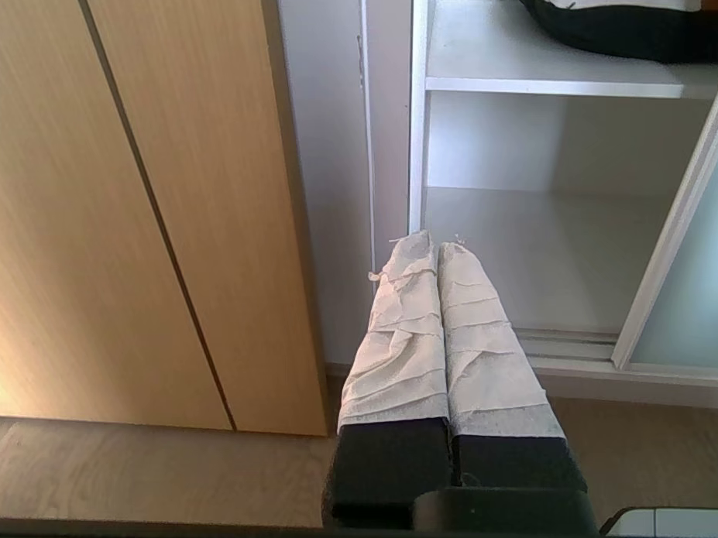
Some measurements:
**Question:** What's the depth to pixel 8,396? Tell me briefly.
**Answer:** The distance between the lens and pixel 8,396 is 73.9 cm.

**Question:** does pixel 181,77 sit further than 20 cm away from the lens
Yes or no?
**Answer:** Yes.

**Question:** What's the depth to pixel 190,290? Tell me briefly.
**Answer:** Pixel 190,290 sits 57.0 cm from the camera.

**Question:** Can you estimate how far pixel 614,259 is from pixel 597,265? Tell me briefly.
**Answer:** A straight line from pixel 597,265 to pixel 614,259 would be 4.4 cm long.

